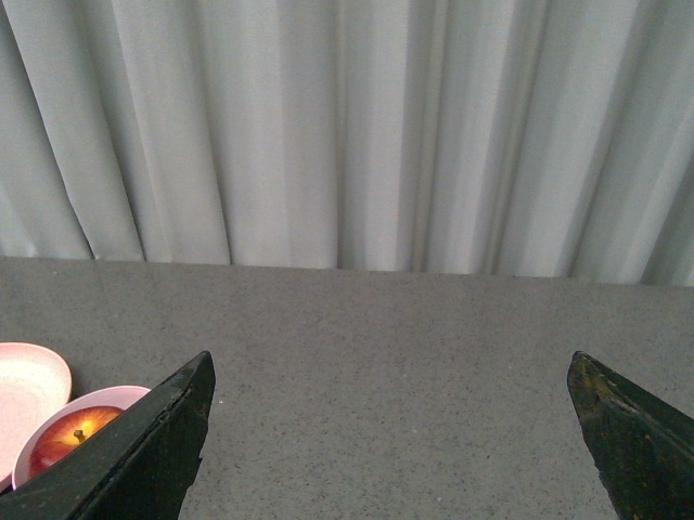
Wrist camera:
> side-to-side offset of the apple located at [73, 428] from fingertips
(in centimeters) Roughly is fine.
Left: 24 centimeters.
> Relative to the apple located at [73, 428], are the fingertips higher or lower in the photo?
Higher.
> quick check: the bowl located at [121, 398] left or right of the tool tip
Left.
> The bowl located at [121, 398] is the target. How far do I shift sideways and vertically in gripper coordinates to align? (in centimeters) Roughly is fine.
Left: 22 centimeters, then down: 25 centimeters.
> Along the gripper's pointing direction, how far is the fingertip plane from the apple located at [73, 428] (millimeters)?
168 millimeters.
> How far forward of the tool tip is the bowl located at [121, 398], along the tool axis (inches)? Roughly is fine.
8 inches.
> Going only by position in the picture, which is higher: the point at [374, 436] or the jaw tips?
The jaw tips.
